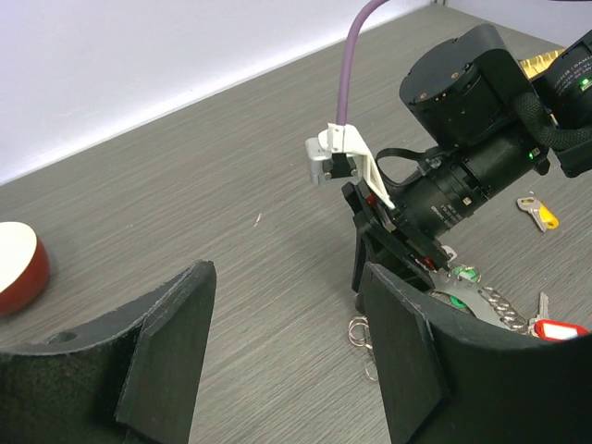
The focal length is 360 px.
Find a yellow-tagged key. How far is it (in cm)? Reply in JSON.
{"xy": [546, 221], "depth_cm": 42.4}
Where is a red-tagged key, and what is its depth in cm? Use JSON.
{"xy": [549, 330], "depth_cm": 34.4}
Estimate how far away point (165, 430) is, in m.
0.09
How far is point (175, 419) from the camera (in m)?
0.10
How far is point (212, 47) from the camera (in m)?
0.67
